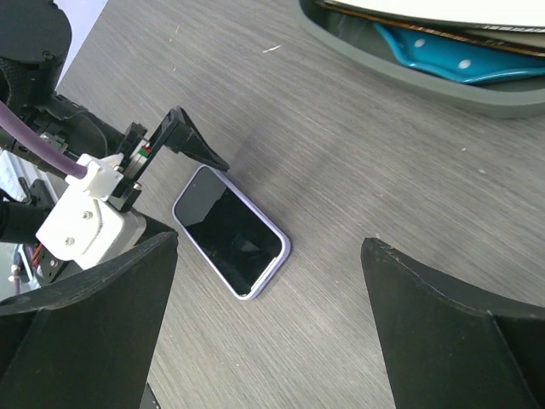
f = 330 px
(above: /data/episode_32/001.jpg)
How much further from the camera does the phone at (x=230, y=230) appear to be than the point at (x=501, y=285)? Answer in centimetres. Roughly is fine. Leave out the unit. 12
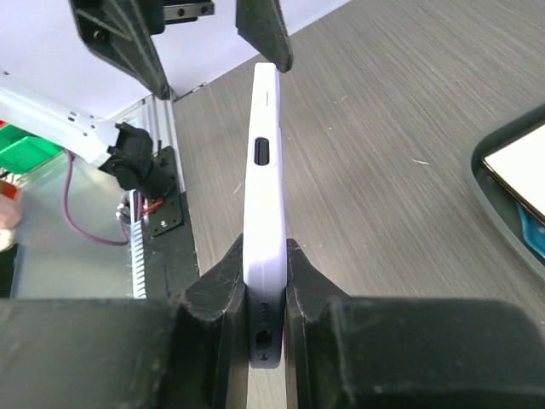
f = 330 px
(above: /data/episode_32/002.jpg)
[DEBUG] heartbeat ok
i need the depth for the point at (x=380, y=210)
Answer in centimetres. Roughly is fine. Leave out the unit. 46
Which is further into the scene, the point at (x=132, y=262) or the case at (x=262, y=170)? point at (x=132, y=262)
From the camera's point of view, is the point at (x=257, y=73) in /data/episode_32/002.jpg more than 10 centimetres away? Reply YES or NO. YES.
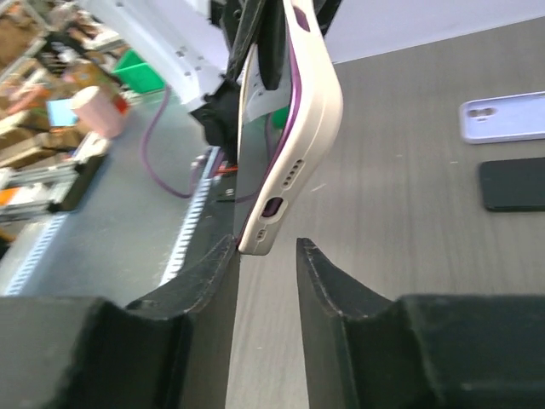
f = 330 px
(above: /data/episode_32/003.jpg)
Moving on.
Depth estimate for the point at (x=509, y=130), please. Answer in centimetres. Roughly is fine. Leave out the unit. 43
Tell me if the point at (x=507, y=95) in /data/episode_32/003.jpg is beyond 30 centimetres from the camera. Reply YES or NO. YES.
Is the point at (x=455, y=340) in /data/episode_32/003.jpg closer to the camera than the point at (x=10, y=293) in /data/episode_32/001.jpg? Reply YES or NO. YES.
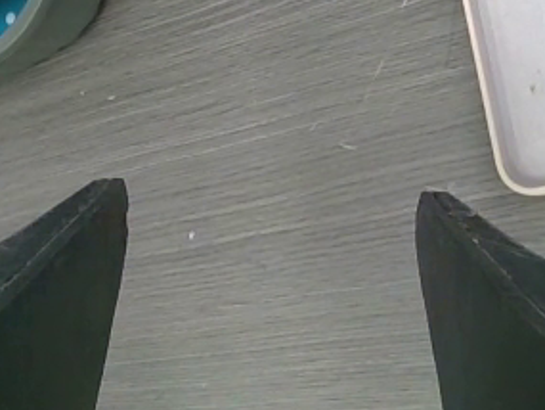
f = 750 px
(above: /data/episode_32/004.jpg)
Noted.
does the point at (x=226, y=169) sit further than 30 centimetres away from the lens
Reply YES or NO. YES.
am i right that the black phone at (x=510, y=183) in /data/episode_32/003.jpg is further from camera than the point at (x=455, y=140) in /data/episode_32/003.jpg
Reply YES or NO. NO.
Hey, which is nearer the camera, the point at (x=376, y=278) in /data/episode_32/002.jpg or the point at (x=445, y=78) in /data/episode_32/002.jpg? point at (x=376, y=278) in /data/episode_32/002.jpg
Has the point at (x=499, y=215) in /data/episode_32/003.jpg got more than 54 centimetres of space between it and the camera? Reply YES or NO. NO.
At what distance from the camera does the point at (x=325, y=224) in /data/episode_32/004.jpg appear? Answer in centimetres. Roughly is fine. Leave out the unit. 35
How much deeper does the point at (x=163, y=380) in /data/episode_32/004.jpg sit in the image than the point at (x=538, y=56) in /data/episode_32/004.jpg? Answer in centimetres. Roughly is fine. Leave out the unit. 10
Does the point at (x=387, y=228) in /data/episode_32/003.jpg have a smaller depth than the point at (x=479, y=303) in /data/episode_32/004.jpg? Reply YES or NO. NO.
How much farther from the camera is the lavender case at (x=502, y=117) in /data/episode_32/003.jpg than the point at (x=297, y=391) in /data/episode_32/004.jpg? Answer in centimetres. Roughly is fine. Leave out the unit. 9
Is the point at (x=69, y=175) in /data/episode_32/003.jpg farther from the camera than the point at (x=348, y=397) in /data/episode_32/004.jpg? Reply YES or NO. YES.
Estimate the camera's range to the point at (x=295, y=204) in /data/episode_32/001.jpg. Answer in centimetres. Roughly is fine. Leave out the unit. 32
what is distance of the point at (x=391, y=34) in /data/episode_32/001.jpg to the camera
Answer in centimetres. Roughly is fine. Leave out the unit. 28
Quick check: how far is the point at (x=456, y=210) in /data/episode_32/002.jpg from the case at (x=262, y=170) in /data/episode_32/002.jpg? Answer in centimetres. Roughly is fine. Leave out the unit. 39
